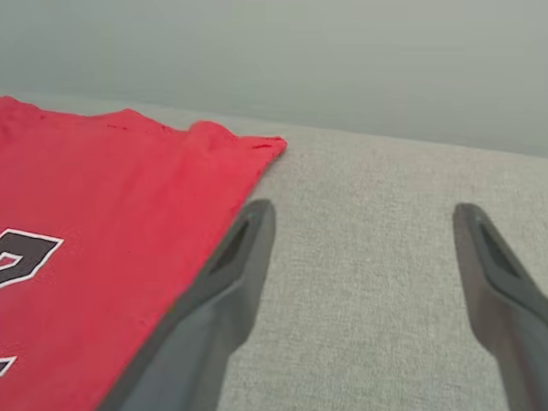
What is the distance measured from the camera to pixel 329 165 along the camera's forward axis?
39.2cm

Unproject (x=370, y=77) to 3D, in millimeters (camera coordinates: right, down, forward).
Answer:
(136, -180, 609)

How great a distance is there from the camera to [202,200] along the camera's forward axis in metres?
0.357

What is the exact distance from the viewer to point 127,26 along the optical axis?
679 mm

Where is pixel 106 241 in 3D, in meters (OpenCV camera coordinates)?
(-0.112, 0.024, 0.330)

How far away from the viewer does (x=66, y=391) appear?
0.257 m

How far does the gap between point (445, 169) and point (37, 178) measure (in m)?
0.338

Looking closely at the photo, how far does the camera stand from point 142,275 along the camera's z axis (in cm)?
30.6

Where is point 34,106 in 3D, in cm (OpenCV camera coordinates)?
(-23.6, -9.9, 47.9)

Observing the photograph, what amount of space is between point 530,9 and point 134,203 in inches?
19.04

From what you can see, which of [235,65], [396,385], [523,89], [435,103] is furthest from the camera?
[235,65]

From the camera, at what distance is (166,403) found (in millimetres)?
66

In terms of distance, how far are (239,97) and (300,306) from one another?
0.485 metres

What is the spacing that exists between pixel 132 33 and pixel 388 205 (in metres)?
0.519

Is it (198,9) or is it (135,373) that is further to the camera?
(198,9)

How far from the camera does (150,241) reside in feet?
1.074

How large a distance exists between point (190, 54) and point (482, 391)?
1.964ft

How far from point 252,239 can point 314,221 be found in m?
0.240

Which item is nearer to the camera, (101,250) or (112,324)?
(112,324)

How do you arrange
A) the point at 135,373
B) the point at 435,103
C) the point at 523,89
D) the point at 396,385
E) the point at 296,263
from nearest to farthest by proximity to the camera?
the point at 135,373 < the point at 396,385 < the point at 296,263 < the point at 523,89 < the point at 435,103

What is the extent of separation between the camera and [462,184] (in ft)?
1.199

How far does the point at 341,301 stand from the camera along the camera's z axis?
0.284 m

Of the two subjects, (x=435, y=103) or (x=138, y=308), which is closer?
(x=138, y=308)
